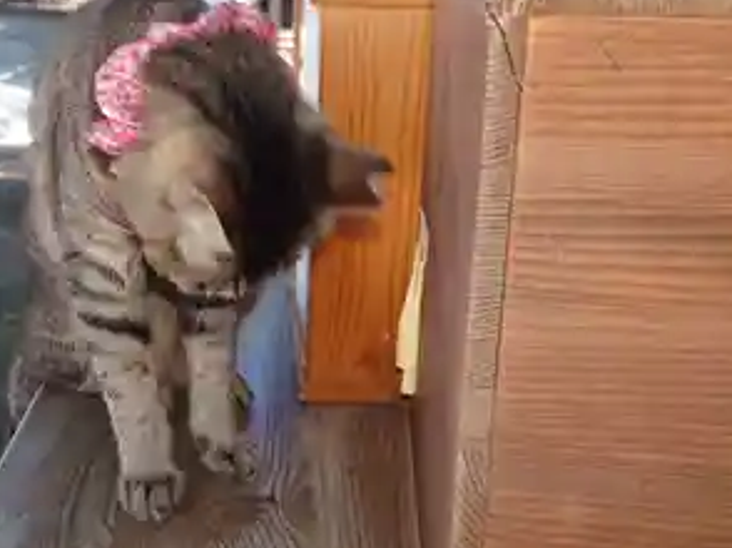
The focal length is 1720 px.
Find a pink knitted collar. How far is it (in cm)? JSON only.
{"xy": [130, 70], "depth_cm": 103.9}
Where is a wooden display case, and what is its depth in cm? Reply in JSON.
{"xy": [384, 118], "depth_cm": 111.7}
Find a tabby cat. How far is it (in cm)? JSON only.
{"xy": [165, 215], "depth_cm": 102.9}
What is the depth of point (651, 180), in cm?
73.9
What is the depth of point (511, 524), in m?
0.777
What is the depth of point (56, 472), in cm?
107.0
